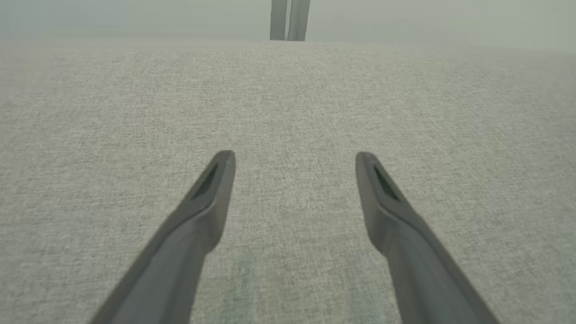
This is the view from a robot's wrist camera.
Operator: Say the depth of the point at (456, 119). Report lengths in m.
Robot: 0.234
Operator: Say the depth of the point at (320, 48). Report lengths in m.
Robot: 0.332
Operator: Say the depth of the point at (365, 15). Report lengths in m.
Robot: 0.643
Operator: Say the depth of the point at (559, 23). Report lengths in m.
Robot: 0.751
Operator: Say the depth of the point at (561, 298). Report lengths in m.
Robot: 0.140
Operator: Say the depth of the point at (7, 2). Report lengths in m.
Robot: 0.508
